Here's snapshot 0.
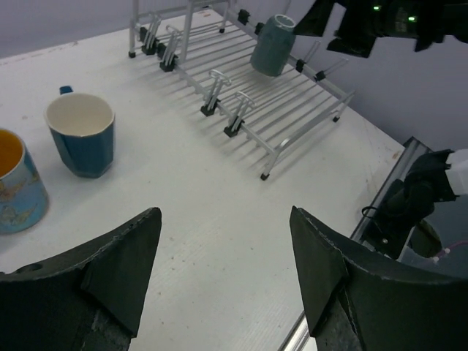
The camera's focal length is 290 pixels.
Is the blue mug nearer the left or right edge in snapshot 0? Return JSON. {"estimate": "left"}
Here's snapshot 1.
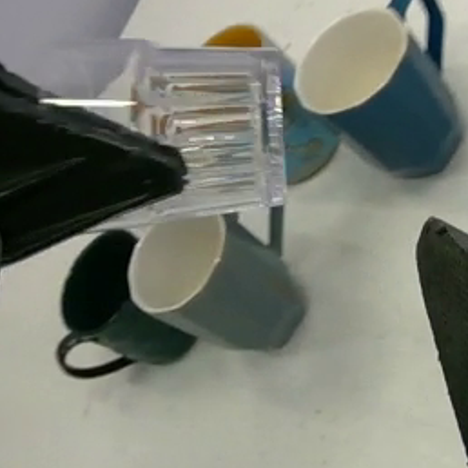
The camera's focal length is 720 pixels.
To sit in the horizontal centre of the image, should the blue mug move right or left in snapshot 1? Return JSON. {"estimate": "left"}
